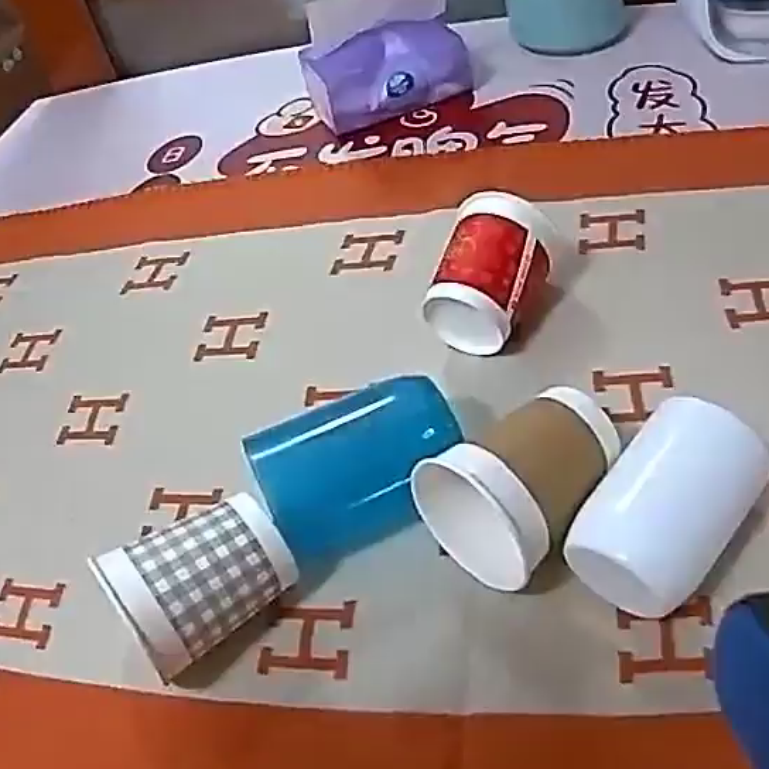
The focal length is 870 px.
What is the depth value of the white cup seen at (689, 479)? A rough figure will do. Answer in a sentence. -> It's 0.35 metres away.
Of the two, the blue plastic cup seen at (335, 467) and the teal canister, which one is farther back? Tell me briefly. -> The teal canister, I'd say.
Please work out how wide the blue plastic cup seen at (335, 467) is. A rough figure will do. Tell me briefly. -> Probably around 0.07 metres.
Let's figure out how wide the red paper cup seen at (501, 249) is. A rough figure will do. Tell me briefly. -> Somewhere near 0.06 metres.
